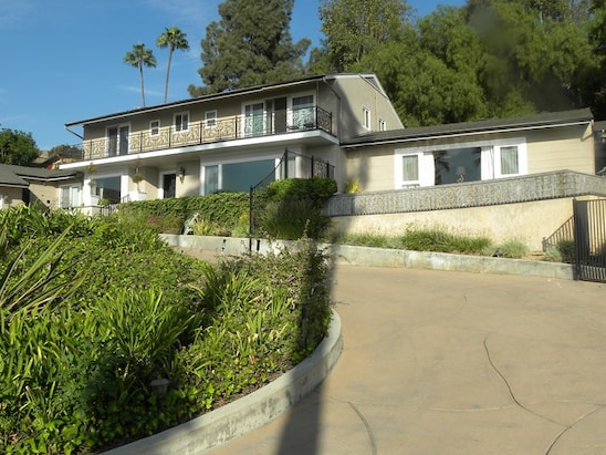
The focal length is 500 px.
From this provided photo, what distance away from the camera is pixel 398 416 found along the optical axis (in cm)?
442

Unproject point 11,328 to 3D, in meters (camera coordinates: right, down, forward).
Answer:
(-2.46, 0.85, 4.13)

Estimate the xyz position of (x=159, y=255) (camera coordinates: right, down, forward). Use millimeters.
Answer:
(-2193, 423, 7563)

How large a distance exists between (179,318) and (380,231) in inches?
467

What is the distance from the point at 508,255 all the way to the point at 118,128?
2419 cm

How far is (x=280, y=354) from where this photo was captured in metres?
5.00

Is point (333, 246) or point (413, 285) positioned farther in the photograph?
point (333, 246)

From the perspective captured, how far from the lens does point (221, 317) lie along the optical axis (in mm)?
5216

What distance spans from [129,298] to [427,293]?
5967 mm

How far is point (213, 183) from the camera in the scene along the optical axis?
81.4 feet

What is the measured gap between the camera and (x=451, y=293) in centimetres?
936

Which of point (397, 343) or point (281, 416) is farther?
point (397, 343)

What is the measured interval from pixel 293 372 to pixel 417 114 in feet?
93.5

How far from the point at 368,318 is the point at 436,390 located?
2758mm

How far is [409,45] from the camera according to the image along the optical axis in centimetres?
3295

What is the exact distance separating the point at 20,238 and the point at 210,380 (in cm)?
507

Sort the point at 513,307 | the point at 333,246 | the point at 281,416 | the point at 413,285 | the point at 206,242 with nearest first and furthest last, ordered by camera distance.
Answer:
the point at 281,416 → the point at 513,307 → the point at 413,285 → the point at 333,246 → the point at 206,242

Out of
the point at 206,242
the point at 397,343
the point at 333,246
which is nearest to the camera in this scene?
the point at 397,343

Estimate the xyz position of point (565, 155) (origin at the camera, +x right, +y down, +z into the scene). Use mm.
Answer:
(9505, -2606, 18444)

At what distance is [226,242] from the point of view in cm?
1539

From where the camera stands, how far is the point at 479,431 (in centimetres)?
413

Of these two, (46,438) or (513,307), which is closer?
(46,438)

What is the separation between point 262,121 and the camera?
24064mm
